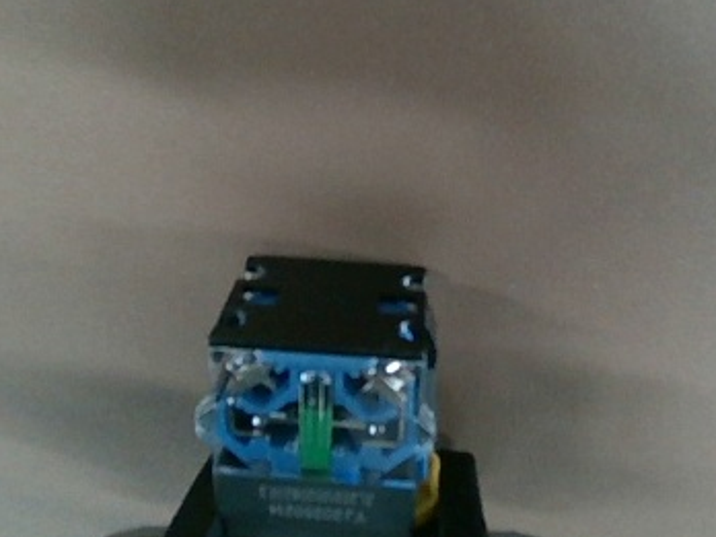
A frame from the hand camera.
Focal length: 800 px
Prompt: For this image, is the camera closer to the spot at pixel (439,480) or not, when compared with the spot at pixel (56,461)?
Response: Yes

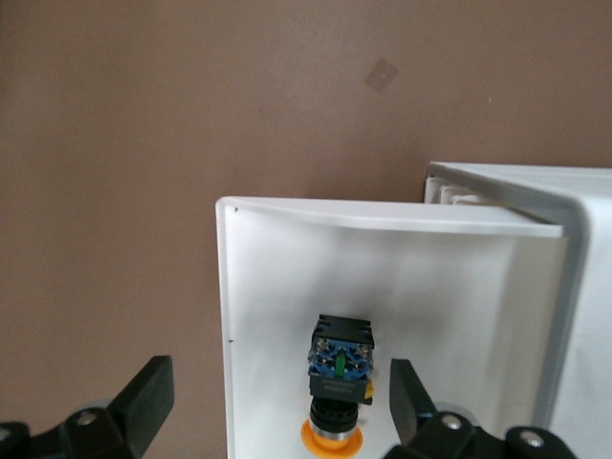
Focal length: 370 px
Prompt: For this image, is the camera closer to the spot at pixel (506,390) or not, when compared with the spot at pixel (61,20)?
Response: Yes

